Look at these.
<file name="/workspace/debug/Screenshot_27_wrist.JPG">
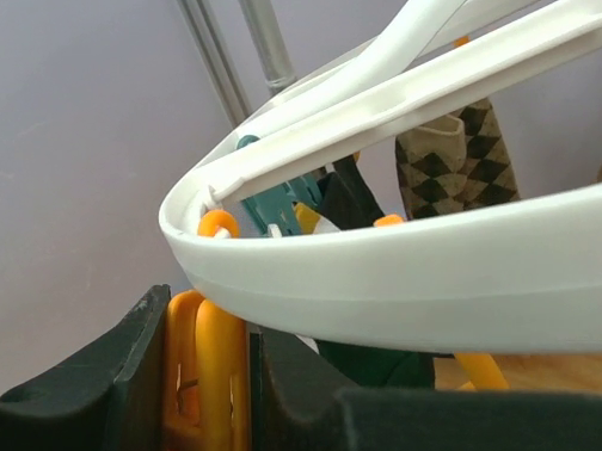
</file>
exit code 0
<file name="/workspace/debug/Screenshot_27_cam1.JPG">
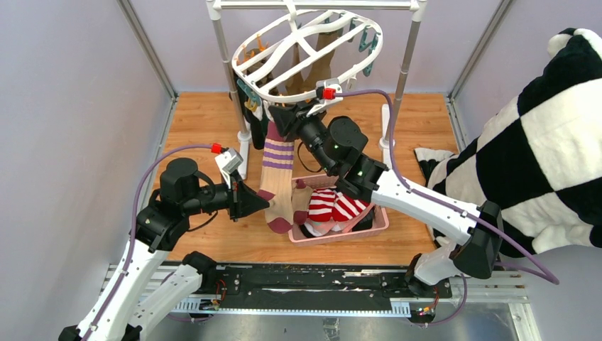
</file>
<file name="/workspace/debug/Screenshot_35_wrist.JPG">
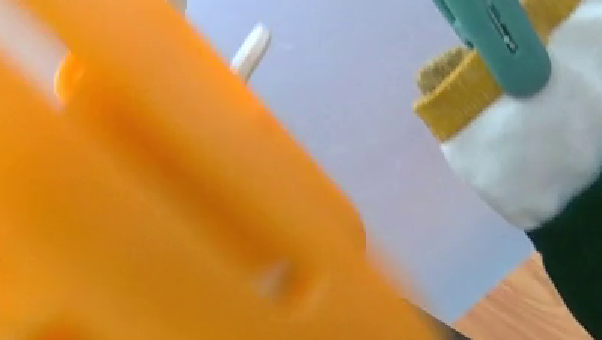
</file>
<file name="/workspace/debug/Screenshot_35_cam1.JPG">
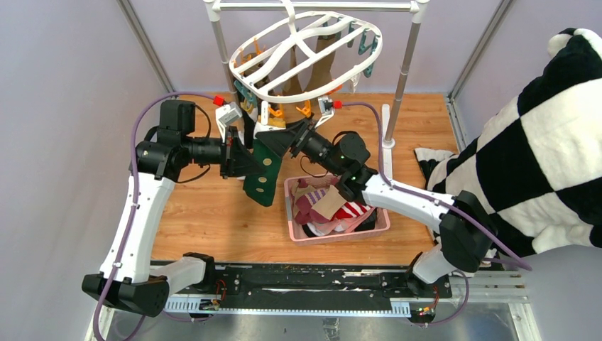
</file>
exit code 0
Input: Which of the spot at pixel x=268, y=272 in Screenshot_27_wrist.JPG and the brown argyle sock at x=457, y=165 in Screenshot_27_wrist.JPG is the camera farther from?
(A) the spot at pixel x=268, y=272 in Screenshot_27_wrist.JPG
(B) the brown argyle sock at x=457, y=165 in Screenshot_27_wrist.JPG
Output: B
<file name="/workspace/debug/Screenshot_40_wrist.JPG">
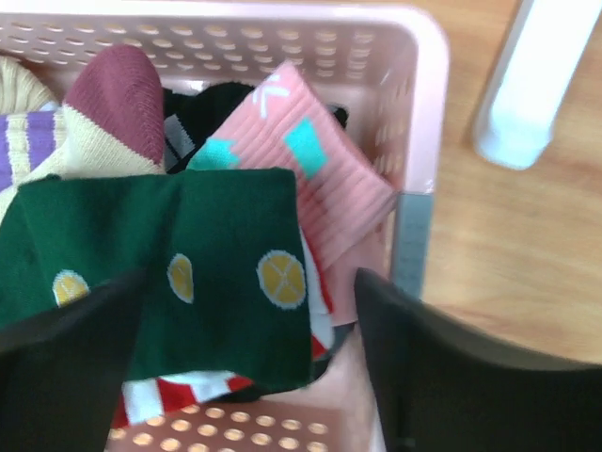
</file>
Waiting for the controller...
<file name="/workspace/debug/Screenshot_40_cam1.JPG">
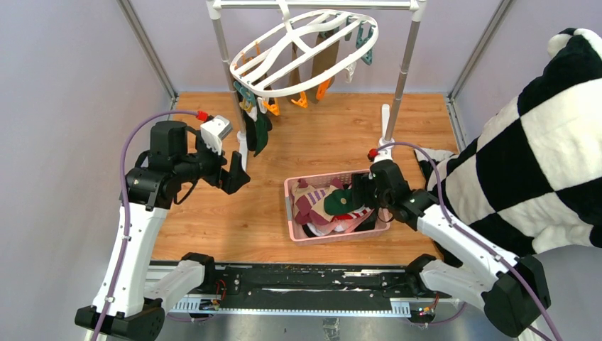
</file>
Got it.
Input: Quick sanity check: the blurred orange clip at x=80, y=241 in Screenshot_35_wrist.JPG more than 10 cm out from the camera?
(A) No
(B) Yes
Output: A
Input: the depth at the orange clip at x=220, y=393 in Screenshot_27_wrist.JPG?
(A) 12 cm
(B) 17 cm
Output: A
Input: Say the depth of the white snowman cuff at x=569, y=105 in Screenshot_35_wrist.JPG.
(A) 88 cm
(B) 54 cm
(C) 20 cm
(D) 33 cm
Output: C
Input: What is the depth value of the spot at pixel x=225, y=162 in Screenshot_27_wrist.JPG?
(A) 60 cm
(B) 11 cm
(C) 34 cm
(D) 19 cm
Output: D
